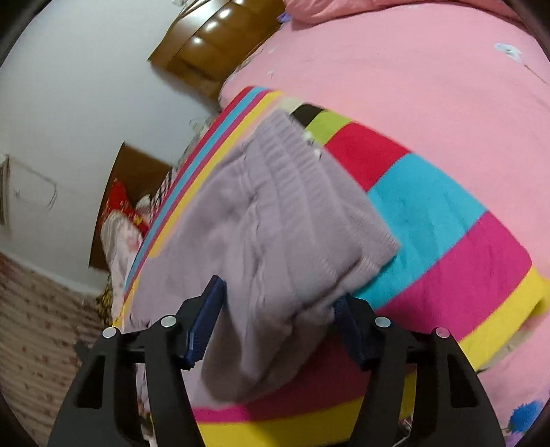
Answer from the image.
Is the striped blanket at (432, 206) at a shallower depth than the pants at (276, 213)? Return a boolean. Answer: true
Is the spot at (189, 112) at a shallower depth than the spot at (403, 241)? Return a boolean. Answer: false
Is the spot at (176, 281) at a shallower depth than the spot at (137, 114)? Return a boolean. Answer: true
